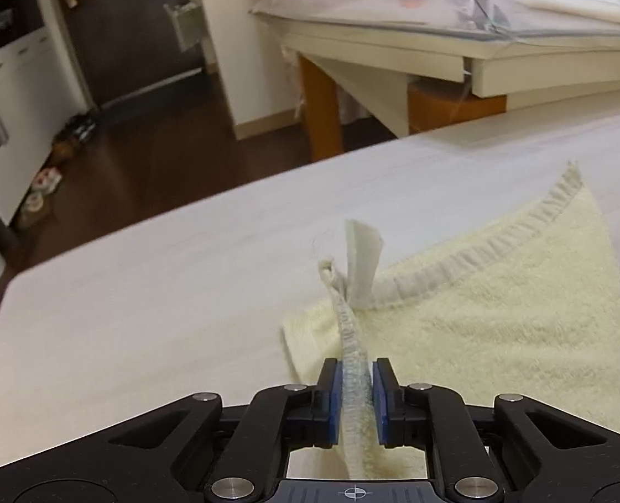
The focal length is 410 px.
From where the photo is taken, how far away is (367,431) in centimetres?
14.6

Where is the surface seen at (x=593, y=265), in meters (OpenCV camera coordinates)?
(0.163, 0.007, 0.198)

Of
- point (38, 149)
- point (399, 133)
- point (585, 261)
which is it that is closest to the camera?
point (585, 261)

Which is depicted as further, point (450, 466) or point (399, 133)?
point (399, 133)

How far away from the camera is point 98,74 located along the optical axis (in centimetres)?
275.8

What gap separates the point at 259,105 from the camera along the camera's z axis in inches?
71.43

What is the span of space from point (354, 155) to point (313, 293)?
0.532ft

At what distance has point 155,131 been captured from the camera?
89.73 inches

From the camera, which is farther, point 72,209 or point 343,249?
point 72,209

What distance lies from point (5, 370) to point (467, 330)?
326mm

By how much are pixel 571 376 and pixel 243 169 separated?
64.69 inches

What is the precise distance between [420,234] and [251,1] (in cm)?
162.1

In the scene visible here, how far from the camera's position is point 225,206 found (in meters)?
0.338

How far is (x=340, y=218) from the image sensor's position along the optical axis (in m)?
0.296

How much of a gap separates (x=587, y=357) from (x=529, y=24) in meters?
0.364

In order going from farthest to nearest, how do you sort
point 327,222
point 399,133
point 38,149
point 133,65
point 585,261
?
1. point 133,65
2. point 38,149
3. point 399,133
4. point 327,222
5. point 585,261

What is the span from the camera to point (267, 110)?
184.0cm

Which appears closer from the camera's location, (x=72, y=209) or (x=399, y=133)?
(x=399, y=133)

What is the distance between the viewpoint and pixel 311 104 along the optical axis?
1.018m

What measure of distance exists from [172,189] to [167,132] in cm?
67.3

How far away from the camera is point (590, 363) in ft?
0.519

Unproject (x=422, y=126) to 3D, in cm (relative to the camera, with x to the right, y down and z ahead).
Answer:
(12.0, -13.8, 42.7)

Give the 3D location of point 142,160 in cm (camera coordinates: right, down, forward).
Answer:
(-87.9, -47.6, 200.0)
